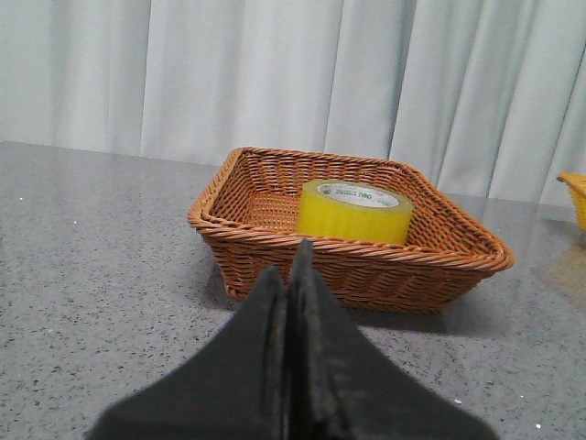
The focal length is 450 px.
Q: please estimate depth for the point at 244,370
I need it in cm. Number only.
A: 6.9
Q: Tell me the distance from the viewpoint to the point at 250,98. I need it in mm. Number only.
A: 765
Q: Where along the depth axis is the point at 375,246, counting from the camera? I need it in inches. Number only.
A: 12.3
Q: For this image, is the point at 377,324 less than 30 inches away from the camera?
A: yes
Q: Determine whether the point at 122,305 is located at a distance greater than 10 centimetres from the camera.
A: yes
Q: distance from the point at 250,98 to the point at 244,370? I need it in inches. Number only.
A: 28.6
